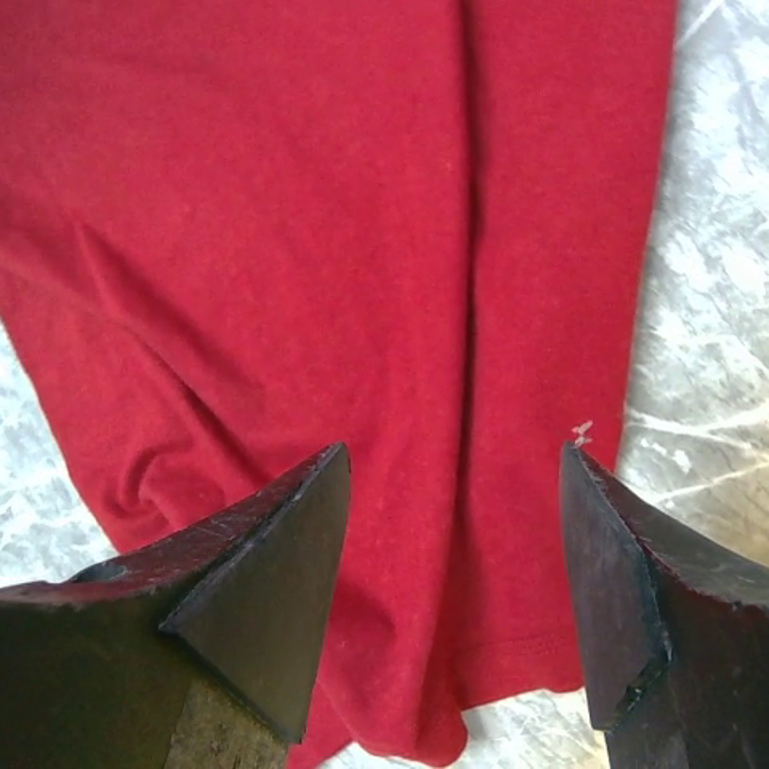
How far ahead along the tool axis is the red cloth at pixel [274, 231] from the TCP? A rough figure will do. 0.16 m
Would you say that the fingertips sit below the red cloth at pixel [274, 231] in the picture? yes
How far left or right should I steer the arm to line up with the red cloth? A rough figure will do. left by 0.09 m
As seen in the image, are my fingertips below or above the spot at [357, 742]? above
